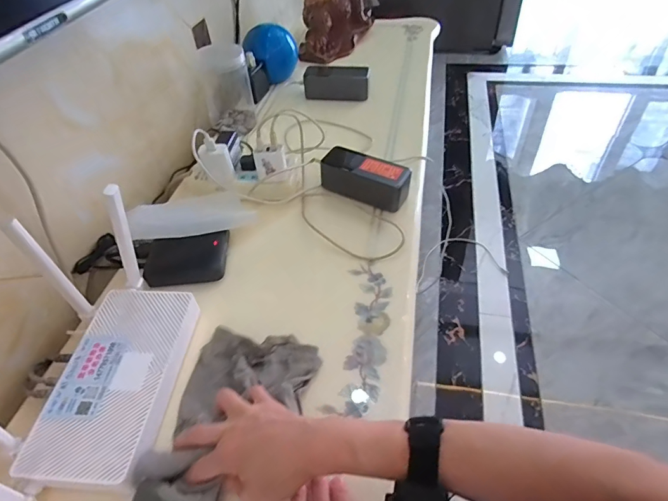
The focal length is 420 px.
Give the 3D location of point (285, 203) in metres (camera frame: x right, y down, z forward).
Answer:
(-0.072, -0.069, 0.619)

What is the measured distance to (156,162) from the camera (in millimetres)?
704

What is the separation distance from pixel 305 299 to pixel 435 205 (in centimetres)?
94.3

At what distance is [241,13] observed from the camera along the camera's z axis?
37.79 inches

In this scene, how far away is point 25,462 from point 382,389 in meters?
0.331

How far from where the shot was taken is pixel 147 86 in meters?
0.645

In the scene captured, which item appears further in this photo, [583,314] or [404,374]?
[583,314]

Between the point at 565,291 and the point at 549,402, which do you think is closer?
the point at 549,402

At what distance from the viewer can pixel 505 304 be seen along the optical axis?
3.629 ft

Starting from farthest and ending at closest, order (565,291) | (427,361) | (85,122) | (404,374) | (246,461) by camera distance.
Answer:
(565,291) > (427,361) > (85,122) > (404,374) > (246,461)

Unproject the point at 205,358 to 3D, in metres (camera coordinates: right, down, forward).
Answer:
(-0.140, 0.118, 0.455)

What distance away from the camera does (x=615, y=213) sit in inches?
55.34

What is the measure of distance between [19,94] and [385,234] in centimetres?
45.9

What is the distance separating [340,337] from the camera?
47.8cm

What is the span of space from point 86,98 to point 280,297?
368 millimetres

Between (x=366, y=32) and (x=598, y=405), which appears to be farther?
(x=366, y=32)

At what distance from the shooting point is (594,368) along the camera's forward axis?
988 mm

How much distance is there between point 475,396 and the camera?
93.2 cm

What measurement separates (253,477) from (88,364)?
0.227 m

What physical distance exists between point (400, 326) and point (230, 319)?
0.660 ft

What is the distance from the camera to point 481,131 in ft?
5.599

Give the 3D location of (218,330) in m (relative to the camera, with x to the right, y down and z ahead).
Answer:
(-0.132, 0.092, 0.477)

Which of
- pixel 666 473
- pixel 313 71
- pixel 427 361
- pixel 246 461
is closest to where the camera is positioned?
pixel 666 473
